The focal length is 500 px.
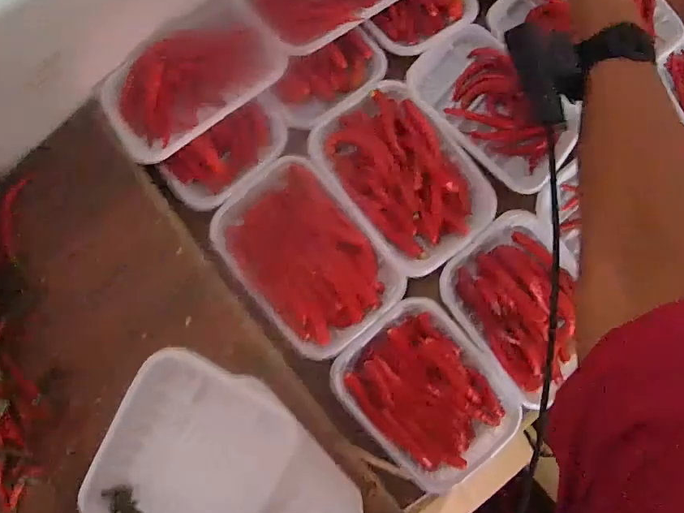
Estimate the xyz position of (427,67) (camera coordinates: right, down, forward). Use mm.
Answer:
(69, -143, 362)

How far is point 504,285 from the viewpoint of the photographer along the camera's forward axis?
1.137ft

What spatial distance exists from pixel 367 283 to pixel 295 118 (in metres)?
0.131

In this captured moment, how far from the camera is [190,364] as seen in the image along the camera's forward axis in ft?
0.812

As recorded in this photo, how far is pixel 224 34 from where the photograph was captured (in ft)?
1.094

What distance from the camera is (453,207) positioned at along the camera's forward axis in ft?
1.158

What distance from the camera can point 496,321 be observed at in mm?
344

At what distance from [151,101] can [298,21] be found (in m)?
0.124

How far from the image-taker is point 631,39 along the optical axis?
24.7 cm

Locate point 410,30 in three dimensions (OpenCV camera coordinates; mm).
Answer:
(58, -175, 360)

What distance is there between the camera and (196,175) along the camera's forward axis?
35.3cm

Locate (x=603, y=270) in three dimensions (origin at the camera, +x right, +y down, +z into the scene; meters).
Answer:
(0.134, 0.009, 0.229)

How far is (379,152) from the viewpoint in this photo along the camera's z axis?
1.157 ft

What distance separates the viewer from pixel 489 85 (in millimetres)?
370
